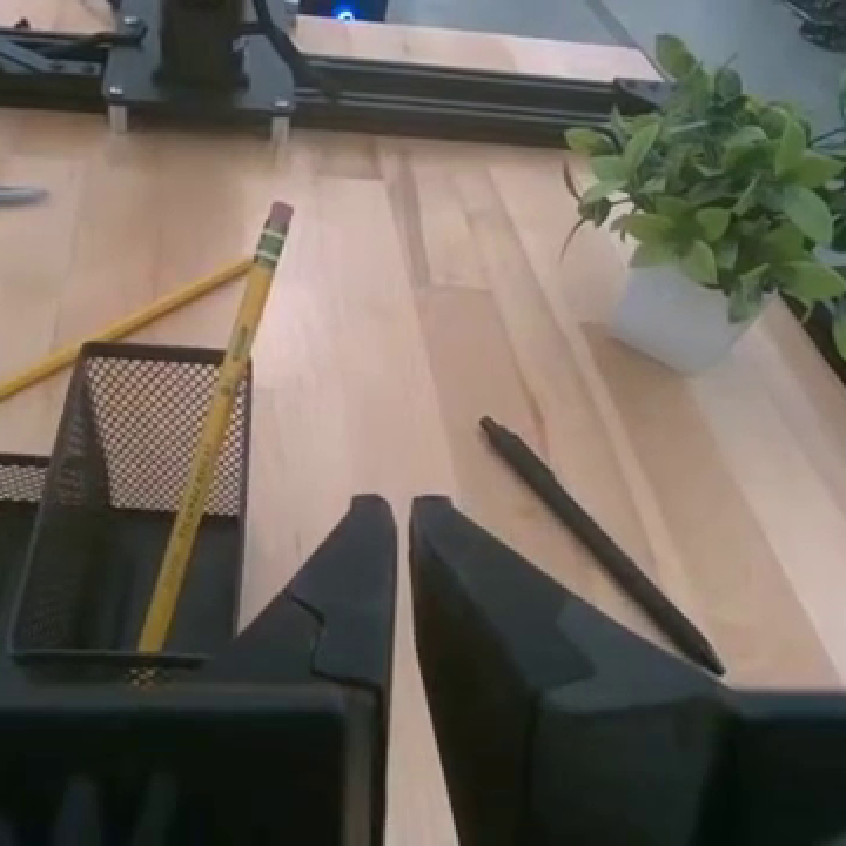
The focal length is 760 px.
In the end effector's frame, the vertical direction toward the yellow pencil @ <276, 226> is up.
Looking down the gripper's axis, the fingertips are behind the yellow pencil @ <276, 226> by 0.14 metres.
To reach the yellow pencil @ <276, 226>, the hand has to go left.
